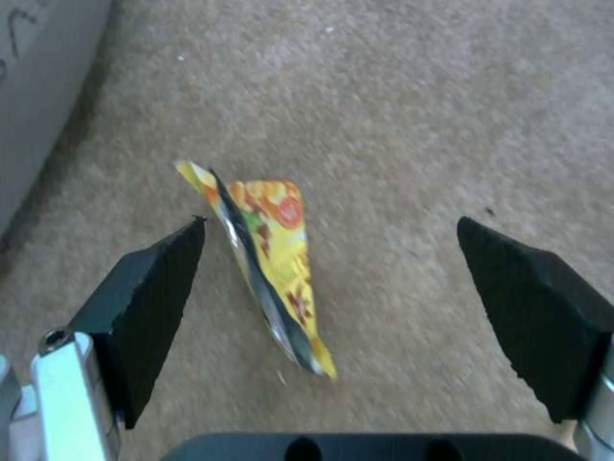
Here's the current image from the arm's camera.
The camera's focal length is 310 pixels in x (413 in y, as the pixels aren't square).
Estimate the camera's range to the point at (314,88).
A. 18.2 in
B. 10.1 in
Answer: B. 10.1 in
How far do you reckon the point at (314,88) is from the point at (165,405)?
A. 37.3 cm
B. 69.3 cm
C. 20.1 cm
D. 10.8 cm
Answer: C. 20.1 cm
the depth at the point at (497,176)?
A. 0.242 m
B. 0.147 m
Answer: A. 0.242 m
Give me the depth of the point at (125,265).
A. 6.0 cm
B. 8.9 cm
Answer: B. 8.9 cm
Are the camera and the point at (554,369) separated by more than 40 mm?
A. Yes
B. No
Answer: A. Yes
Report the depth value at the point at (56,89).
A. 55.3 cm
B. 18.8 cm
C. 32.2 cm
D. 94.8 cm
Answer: B. 18.8 cm
